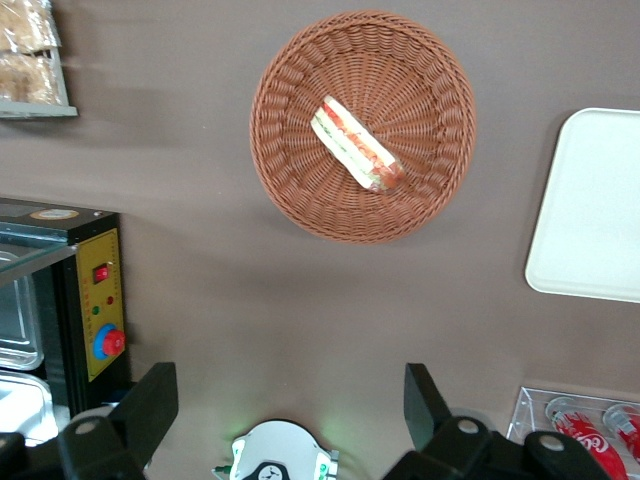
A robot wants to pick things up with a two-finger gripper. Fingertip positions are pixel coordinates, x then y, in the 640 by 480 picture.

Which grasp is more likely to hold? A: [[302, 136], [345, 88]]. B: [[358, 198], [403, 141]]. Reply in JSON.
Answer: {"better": "B", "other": "off_balance"}

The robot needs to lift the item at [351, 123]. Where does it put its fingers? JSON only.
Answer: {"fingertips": [[341, 179], [385, 130]]}

